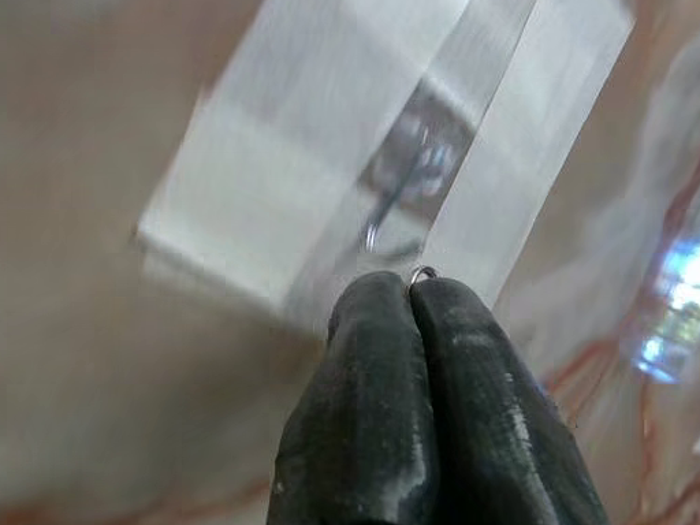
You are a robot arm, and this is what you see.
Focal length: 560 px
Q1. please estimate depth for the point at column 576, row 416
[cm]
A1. Somewhere near 20.5 centimeters.

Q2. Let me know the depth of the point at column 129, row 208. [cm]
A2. 9.4 centimeters, roughly.

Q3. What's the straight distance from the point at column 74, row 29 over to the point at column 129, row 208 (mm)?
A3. Just about 28 millimeters.

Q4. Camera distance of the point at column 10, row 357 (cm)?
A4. Estimated at 9.3 centimeters.

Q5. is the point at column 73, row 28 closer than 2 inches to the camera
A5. no

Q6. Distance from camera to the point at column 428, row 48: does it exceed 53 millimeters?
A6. yes

